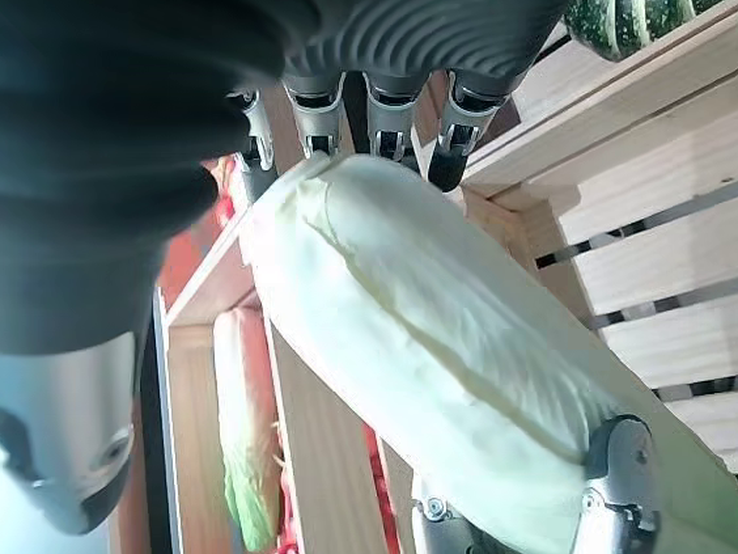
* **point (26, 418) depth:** 6 cm
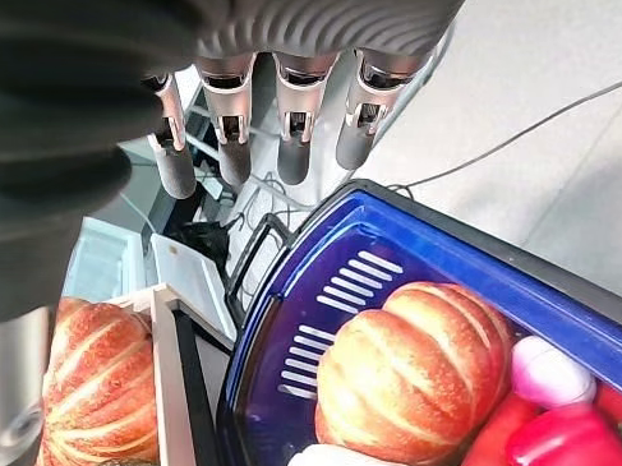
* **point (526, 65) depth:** 81 cm
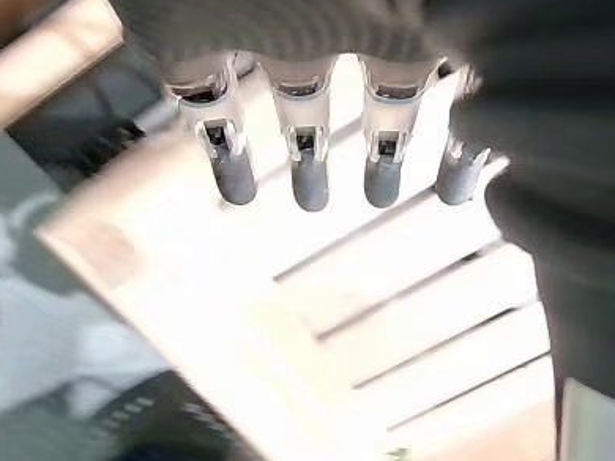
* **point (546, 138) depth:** 6 cm
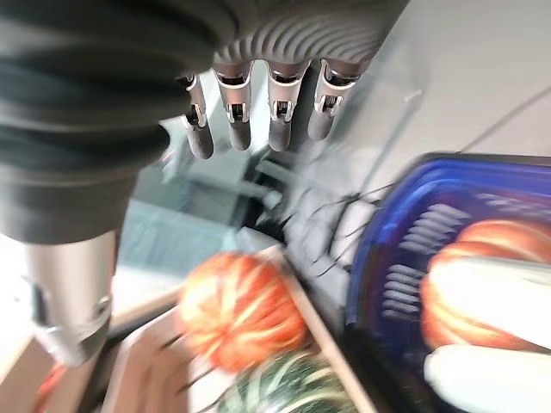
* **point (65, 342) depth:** 8 cm
